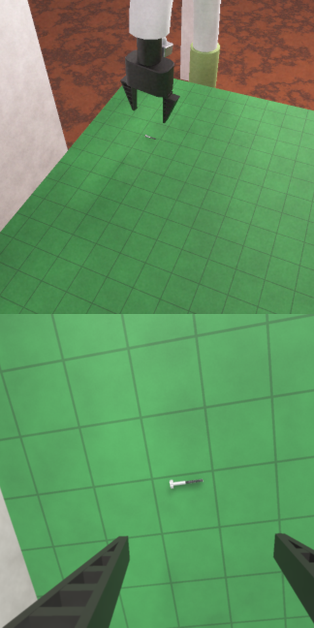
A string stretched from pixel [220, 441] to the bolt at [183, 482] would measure 4.4 centimetres.
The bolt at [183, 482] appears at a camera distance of 19.7 centimetres.
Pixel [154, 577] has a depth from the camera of 22.7 centimetres.
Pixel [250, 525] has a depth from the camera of 20.4 centimetres.
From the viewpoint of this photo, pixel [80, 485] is 21.4 centimetres away.
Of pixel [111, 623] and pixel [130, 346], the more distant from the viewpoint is pixel [111, 623].
